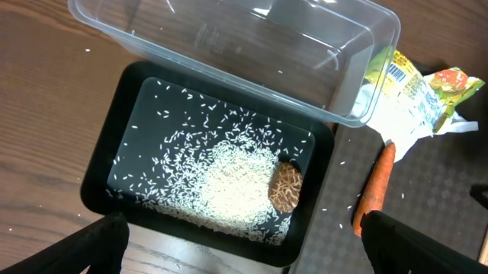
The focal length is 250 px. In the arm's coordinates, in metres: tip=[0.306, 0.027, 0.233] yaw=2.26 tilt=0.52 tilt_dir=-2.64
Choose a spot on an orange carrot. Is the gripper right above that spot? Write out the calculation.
Orange carrot: pixel (374, 195)
Spot straight below the gripper: (226, 171)
Error right in the image ≈ 0.198 m
Error up in the image ≈ -0.031 m
Image right, in the arm's axes = (cos(yaw), sin(yaw)) = (cos(2.26), sin(2.26)) = (-0.636, 0.772)
Image up, in the arm's axes = (-sin(yaw), cos(yaw)) = (-0.772, -0.636)
Move = error right · image right + error up · image up = 0.198 · (-0.636, 0.772) + (-0.031) · (-0.772, -0.636) = (-0.102, 0.173) m
Goal = tip + move = (0.306, 0.027) + (-0.102, 0.173) = (0.204, 0.200) m
Distance to move = √((-0.102)² + 0.173²) = 0.201 m
Lined up (within 0.02 m)? 0.201 ≥ 0.02, so no
